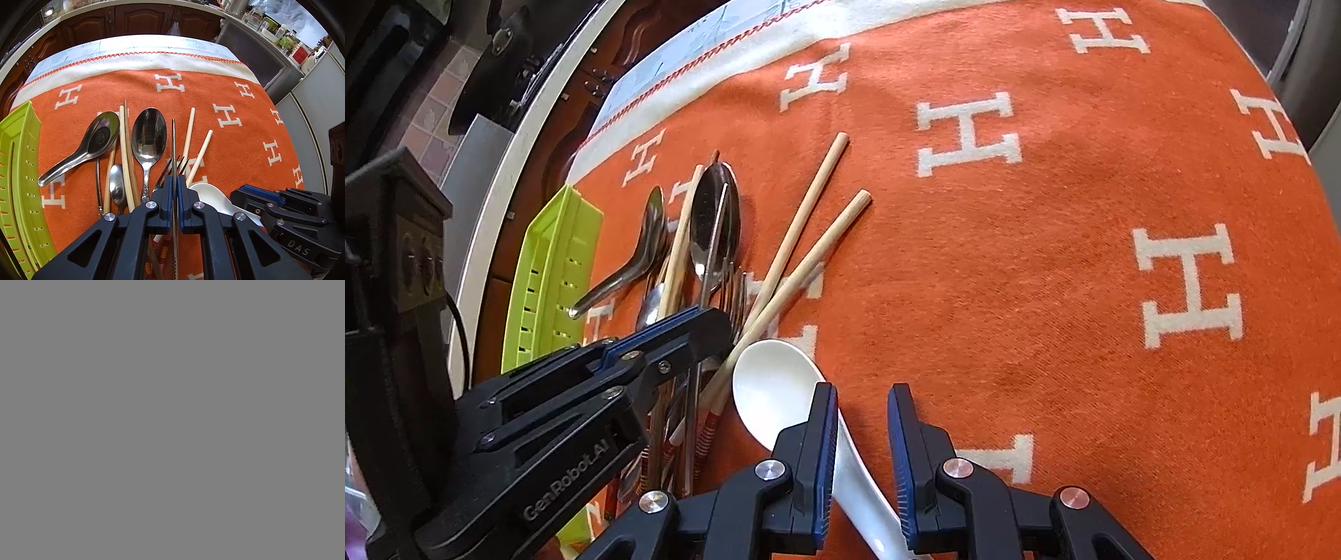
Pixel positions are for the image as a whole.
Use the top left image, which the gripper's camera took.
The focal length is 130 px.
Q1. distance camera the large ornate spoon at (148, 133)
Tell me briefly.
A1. 140 mm from the camera.

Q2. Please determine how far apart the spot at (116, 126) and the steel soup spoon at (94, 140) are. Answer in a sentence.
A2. They're about 34 mm apart.

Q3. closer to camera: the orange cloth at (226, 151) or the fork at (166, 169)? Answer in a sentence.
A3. The nearer one is the fork.

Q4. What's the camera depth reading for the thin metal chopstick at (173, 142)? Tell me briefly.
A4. Somewhere near 152 mm.

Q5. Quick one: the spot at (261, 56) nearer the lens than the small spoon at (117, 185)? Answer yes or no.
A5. no

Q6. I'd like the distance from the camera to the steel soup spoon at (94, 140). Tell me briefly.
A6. About 133 mm.

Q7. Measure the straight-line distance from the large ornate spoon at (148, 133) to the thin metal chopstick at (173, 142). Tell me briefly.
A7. Roughly 30 mm in a straight line.

